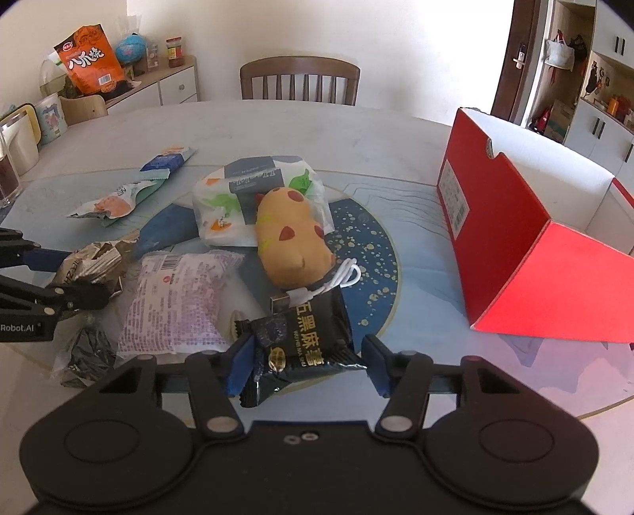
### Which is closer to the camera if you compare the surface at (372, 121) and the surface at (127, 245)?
the surface at (127, 245)

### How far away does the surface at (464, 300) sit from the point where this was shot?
roughly 8.6 inches

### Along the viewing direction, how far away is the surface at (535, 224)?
roughly 5.1 inches

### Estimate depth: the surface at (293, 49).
roughly 36.1 inches

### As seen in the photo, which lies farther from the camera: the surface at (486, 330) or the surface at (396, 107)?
the surface at (396, 107)

